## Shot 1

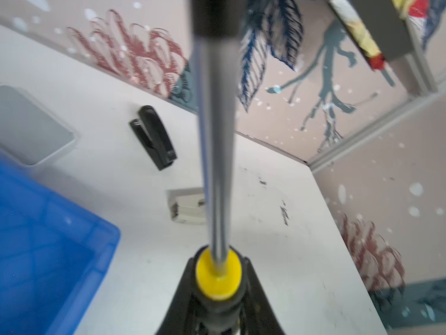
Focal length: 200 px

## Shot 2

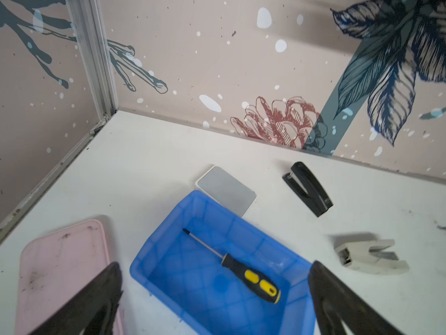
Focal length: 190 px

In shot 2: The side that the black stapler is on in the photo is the right.
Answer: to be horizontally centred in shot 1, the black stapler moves right.
